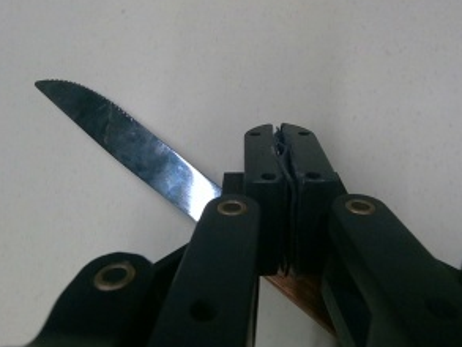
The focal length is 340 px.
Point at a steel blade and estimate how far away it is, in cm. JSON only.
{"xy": [139, 149], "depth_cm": 12.3}
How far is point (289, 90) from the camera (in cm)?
11.7
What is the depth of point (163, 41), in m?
0.135
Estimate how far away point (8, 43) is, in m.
0.153
